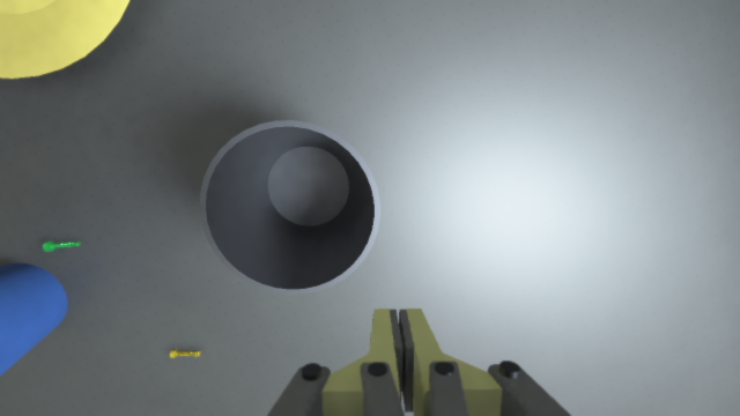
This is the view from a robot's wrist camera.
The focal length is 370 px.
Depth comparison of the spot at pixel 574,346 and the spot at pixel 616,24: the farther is the spot at pixel 574,346.
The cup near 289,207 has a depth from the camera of 27 centimetres.
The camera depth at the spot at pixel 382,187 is 27 centimetres.
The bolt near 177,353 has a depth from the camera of 29 centimetres.
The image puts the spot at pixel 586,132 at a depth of 27 centimetres.
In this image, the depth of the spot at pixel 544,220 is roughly 28 centimetres.
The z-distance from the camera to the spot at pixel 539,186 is 28 centimetres.
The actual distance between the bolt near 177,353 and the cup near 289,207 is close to 15 centimetres.
